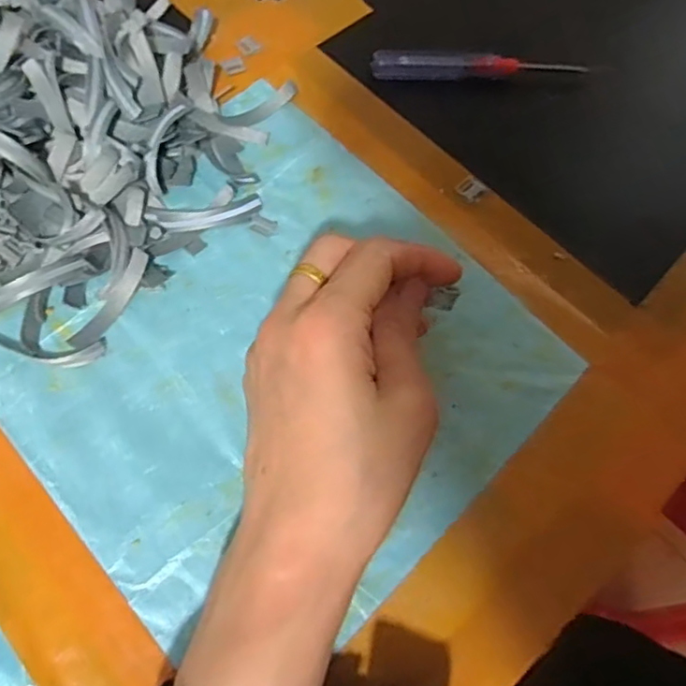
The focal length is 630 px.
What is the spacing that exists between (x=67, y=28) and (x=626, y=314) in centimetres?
32.3

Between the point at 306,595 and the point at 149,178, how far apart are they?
20.4cm

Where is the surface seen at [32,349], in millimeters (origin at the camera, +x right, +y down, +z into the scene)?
(-142, 3, 270)

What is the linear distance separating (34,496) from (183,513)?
0.208 ft

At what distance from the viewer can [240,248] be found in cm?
30.8

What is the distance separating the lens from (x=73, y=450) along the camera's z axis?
0.264 metres

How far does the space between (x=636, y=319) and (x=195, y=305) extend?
0.216 m

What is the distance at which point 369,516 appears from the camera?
21.6 cm

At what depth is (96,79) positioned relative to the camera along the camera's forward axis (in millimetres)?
304

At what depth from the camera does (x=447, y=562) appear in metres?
0.278

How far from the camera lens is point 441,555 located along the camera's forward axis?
0.911 ft

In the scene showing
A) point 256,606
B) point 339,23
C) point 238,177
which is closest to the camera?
point 256,606

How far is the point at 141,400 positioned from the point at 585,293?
0.728 ft

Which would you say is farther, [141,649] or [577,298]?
[577,298]

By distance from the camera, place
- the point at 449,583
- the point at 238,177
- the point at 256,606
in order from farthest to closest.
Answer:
the point at 238,177 > the point at 449,583 > the point at 256,606

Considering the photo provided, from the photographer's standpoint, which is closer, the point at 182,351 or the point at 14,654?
the point at 14,654

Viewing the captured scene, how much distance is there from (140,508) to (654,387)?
0.798 feet

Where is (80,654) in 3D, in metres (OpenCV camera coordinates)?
(-0.102, 0.118, 0.240)

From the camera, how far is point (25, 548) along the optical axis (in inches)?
9.71

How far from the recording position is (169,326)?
290 mm

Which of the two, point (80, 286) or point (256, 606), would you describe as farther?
point (80, 286)

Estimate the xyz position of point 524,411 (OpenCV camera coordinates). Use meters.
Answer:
(0.079, 0.029, 0.304)

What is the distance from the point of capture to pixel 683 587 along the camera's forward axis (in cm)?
103.0
